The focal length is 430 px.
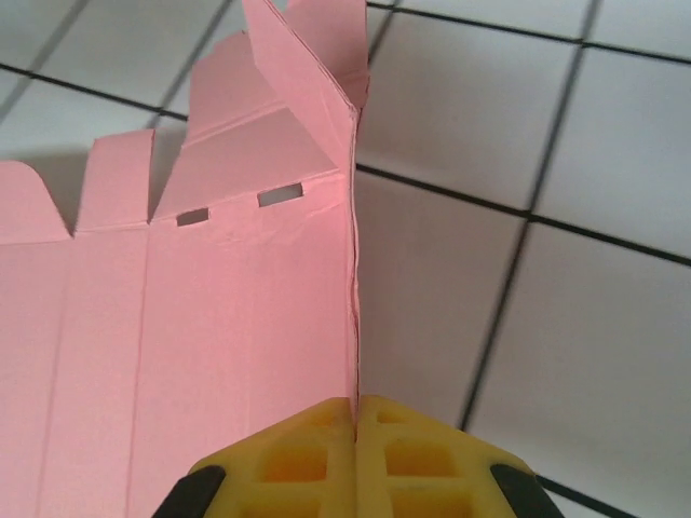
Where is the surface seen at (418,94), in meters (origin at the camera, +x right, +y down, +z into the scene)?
(0.037, -0.085, 0.214)

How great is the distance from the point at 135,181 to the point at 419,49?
0.16m

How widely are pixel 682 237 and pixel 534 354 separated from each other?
3.11 inches

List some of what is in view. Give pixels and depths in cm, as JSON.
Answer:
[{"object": "paper box", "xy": [216, 324], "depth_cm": 15.5}]

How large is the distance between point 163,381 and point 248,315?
0.142 ft

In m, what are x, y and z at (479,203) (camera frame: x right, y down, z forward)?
(0.060, -0.027, 0.190)

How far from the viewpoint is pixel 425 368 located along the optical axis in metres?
0.17

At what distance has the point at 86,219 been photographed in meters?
0.19

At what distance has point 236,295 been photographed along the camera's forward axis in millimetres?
154

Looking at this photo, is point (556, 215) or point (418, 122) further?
point (418, 122)

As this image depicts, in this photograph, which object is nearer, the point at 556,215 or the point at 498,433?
the point at 498,433

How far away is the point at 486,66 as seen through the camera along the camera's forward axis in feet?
0.70

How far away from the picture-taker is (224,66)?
19.6 cm

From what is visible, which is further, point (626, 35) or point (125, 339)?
point (626, 35)

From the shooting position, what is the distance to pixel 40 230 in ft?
0.64

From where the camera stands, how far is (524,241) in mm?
182

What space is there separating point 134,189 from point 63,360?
0.256 ft

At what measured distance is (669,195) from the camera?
0.18 meters
